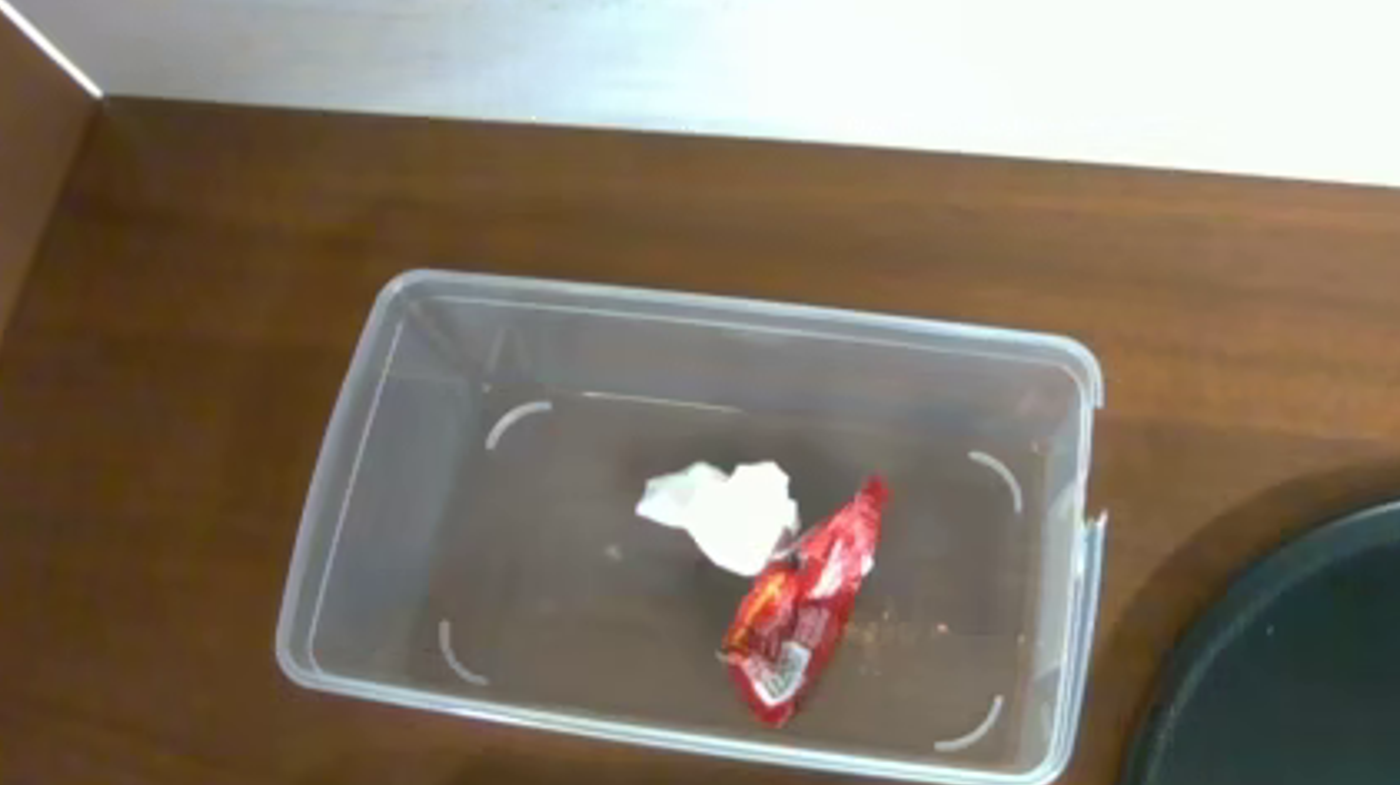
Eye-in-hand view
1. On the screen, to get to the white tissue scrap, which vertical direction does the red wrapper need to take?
up
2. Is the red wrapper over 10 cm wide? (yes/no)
No.
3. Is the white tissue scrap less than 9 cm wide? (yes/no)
Yes.
